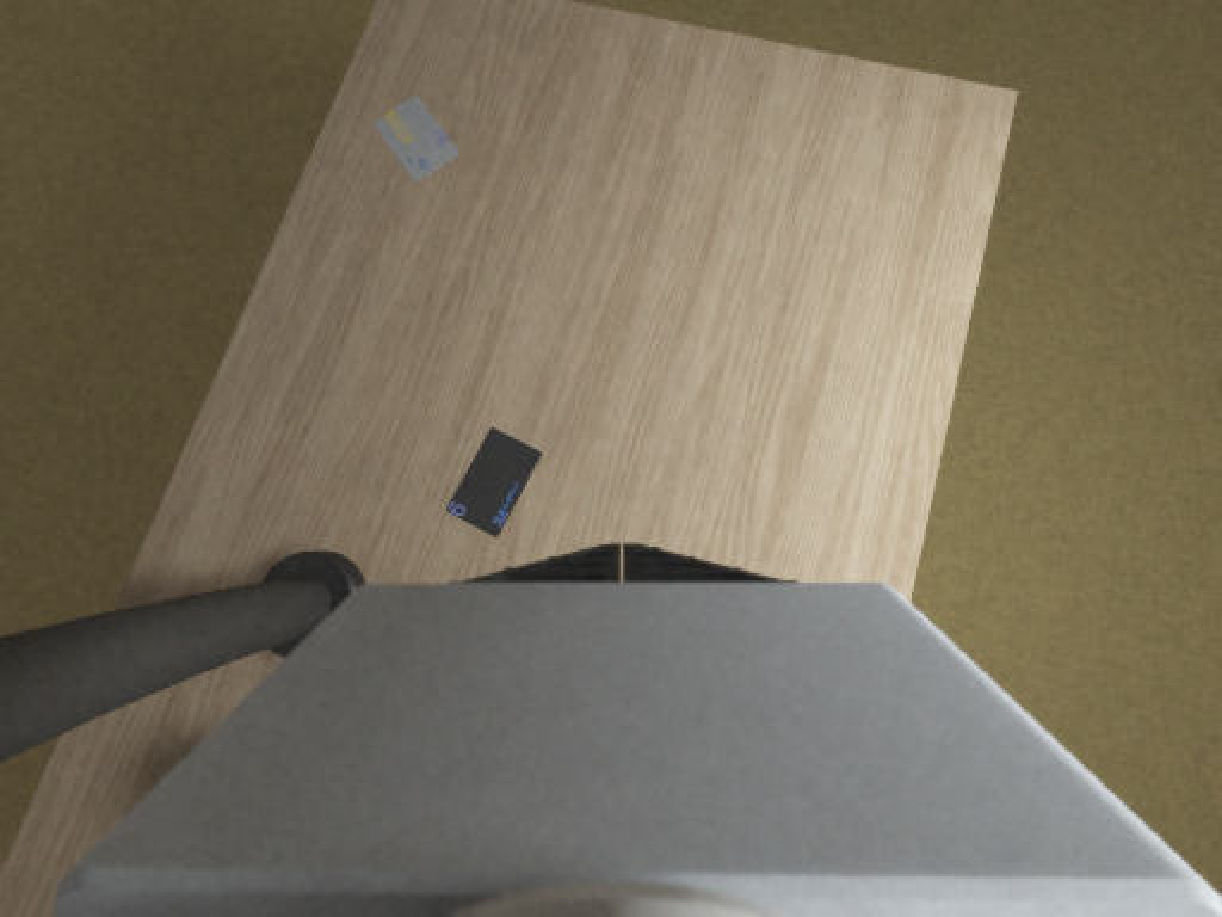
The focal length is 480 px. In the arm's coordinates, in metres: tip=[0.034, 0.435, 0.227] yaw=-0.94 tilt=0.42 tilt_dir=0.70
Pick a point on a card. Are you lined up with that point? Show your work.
Card: pixel (495, 481)
Where the gripper would land: (631, 546)
Offset right in the image ~ -0.122 m
Offset up in the image ~ 0.059 m
Image right, in the arm's axes = (cos(yaw), sin(yaw)) = (cos(-0.94), sin(-0.94)) = (0.590, -0.808)
Image up, in the arm's axes = (-sin(yaw), cos(yaw)) = (0.808, 0.590)
Move = offset right * image right + offset up * image up = -0.122 * (0.590, -0.808) + 0.059 * (0.808, 0.590) = (-0.024, 0.133) m
Target = tip + move = (0.034, 0.435) + (-0.024, 0.133) = (0.010, 0.568) m
Length of the move = sqrt((-0.024)**2 + 0.133**2) = 0.135 m
Lined up (within 0.02 m)? 0.135 >= 0.02, so no
